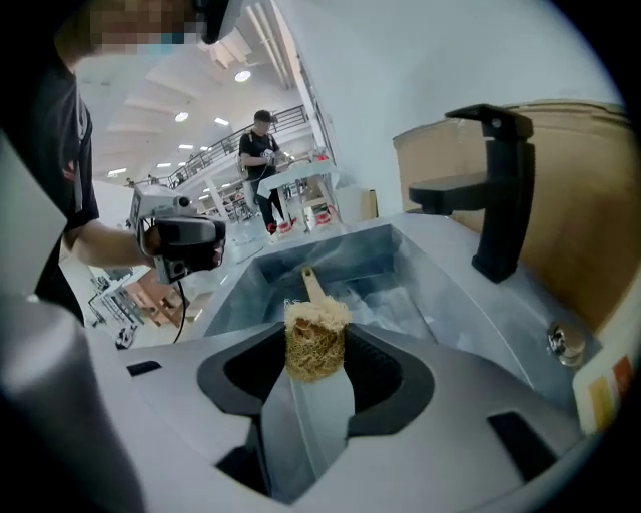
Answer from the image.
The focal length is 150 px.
Input: Where in the image do you see a scrubber, and how far from the camera (in millimeters)?
Output: (316, 339), 98 millimeters
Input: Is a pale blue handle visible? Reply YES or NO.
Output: NO.
Input: Depth ordering question: point (301, 124) in front of point (337, 117) relative to the camera? Reply YES or NO.
Output: NO.
